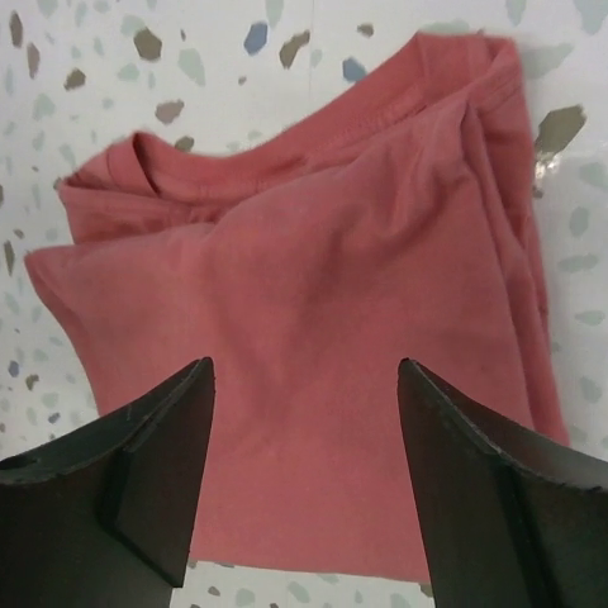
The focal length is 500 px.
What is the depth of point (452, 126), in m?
0.176
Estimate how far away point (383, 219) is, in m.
0.192
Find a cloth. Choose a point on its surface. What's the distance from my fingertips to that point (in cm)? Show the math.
Where the fingertips would meet: at (304, 372), depth ~ 14.9 cm
Cloth: at (365, 241), depth ~ 19.7 cm
Ahead = object depth - fingertip depth = 19.7 - 14.9 = 4.8 cm
Right of the fingertips ~ 2.4 cm
Down from the fingertips ~ -4.6 cm
Total distance = sqrt(ahead**2 + right**2 + down**2) = sqrt(4.8**2 + 2.4**2 + (-4.6)**2) = 7.1 cm
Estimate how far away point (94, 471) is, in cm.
6.8
